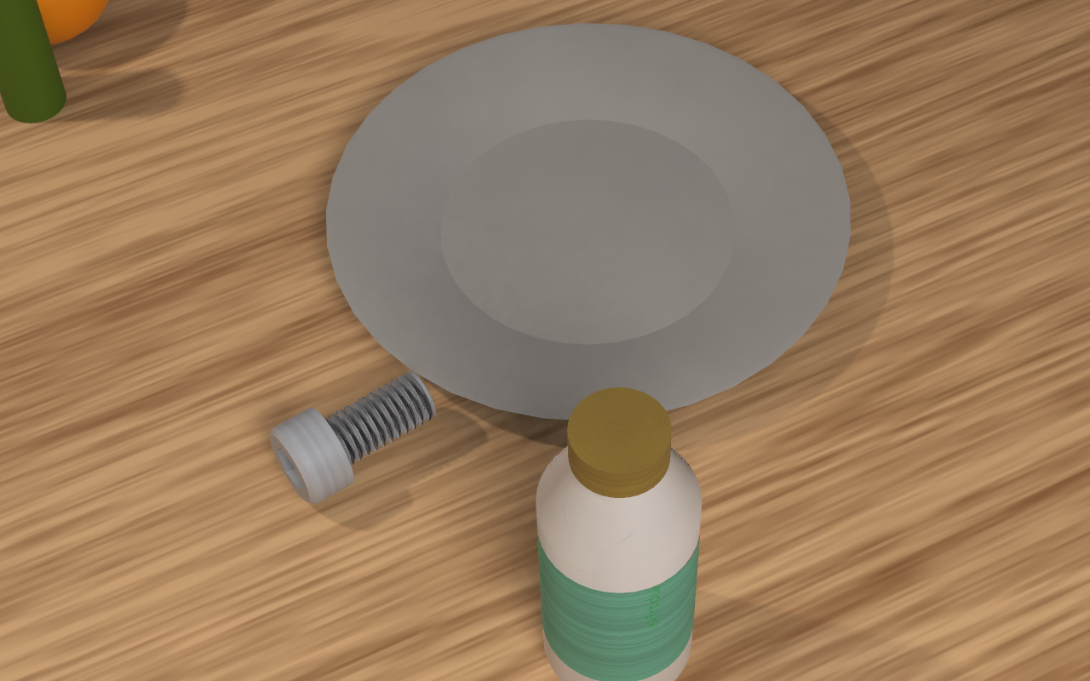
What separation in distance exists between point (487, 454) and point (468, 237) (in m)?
0.100

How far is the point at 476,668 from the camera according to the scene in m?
0.647

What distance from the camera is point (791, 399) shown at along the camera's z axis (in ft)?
2.330

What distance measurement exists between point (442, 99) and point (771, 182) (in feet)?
0.456

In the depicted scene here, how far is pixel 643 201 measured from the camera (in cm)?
76.5

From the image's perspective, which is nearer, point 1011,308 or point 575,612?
point 575,612

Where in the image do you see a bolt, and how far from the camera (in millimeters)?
(347, 436), 678 millimeters

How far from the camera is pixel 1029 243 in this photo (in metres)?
0.752

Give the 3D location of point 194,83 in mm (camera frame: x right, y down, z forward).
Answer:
(-148, -109, 817)

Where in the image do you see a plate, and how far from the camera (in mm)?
(588, 219), 760 mm

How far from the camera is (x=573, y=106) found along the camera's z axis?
0.794 meters

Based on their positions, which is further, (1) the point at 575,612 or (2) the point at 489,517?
(2) the point at 489,517

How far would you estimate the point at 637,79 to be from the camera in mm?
796

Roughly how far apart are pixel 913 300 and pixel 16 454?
1.114 feet

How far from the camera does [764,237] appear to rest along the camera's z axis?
74.6 centimetres

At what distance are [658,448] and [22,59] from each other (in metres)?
0.361

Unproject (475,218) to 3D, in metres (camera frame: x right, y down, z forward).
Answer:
(-0.027, -0.048, 0.762)

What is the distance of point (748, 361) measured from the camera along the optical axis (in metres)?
0.702

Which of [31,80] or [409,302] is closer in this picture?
[409,302]
